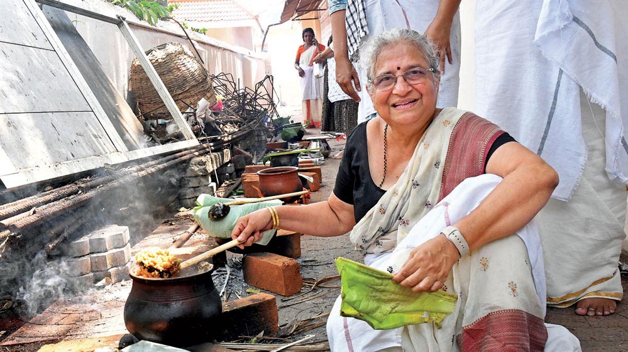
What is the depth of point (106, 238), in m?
3.24
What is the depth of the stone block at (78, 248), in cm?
312.3
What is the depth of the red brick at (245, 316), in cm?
243.2
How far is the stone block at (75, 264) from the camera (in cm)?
310.5
